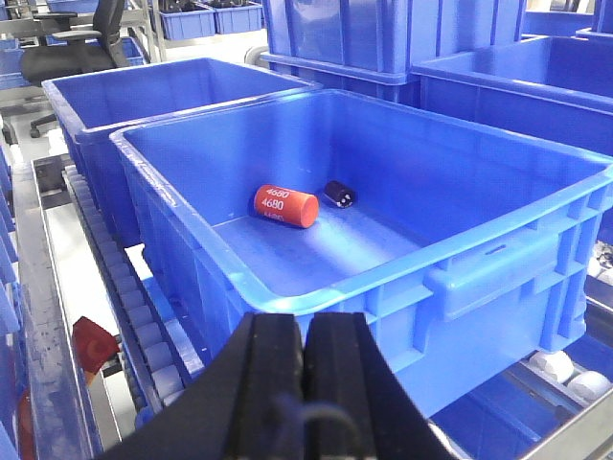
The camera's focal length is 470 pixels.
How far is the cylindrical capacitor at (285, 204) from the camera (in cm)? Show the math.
True span ≈ 9.2 cm
Edge pixels: (255, 196), (317, 213)
Span in the image = √((317 - 255)² + (213 - 196)²) = 64 px
Distance from the camera = focal length · true span / span in the image = 470 · 9.2 / 64 = 67.6 cm
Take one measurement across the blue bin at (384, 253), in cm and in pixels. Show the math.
True span ≈ 43.8 cm
Edge pixels: (130, 191), (584, 302)
Span in the image = √((584 - 130)² + (302 - 191)²) = 467 px
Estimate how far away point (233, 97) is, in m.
0.958
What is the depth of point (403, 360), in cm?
29.7
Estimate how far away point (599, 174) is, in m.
0.351
